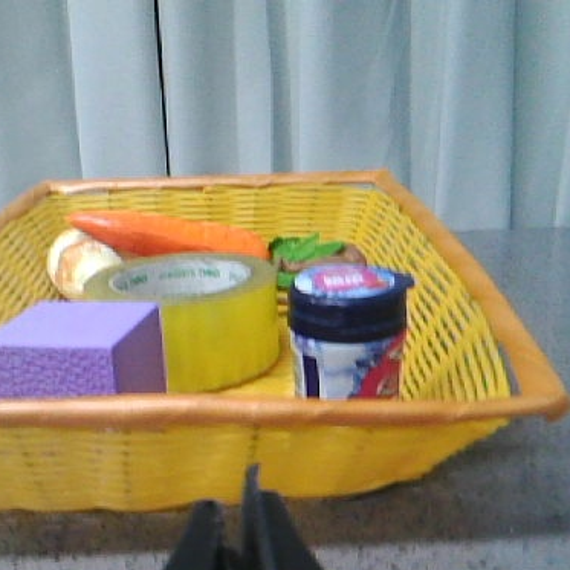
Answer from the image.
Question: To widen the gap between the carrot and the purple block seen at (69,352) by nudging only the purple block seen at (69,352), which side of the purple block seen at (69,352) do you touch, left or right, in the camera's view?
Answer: Right.

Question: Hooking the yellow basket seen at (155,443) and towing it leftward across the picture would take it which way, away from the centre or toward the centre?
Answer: Away from the centre.

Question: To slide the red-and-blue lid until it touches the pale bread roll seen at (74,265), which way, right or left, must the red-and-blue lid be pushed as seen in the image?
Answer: Left.

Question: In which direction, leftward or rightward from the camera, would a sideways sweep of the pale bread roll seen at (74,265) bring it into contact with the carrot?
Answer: Rightward.

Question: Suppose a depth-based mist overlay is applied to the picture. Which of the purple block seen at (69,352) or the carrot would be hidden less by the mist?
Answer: The purple block.

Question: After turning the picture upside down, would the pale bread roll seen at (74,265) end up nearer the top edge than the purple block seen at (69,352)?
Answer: No.

